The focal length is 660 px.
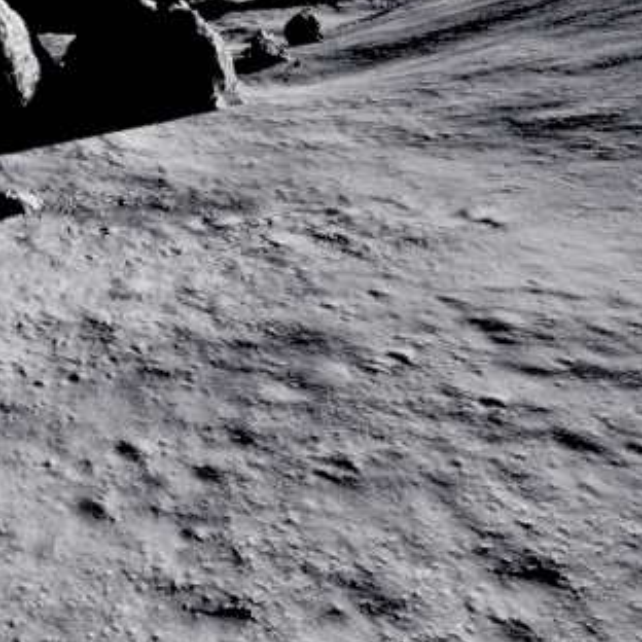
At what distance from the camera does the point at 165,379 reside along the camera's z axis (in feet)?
47.3

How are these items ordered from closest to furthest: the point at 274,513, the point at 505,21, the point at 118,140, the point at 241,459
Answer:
the point at 274,513, the point at 241,459, the point at 118,140, the point at 505,21

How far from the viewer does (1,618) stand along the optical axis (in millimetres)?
8379

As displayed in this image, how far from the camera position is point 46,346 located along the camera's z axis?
1630cm

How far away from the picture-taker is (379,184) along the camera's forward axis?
90.3 ft

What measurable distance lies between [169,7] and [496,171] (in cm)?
2562

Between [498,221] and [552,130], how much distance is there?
1116 cm

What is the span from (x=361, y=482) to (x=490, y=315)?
6827mm

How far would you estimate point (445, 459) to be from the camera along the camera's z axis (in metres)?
10.8

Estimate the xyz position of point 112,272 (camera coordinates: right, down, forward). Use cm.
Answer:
(-645, -132, 2094)

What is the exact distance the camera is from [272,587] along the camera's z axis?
28.1 feet

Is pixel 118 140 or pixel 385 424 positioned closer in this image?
pixel 385 424

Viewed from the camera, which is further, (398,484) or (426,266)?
(426,266)

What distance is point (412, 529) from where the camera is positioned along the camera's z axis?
30.7ft

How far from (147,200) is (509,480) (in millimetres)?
21910

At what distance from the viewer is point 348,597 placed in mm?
8252

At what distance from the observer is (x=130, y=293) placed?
19275 mm

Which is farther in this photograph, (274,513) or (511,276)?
(511,276)

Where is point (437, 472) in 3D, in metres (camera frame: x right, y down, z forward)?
(1.92, 2.53, 10.56)

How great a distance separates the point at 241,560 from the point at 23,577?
318 centimetres

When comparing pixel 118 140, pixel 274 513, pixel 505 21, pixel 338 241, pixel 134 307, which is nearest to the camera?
pixel 274 513

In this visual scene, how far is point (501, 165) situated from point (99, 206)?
52.5ft

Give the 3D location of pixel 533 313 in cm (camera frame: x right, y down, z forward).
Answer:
(497, -6, 1558)
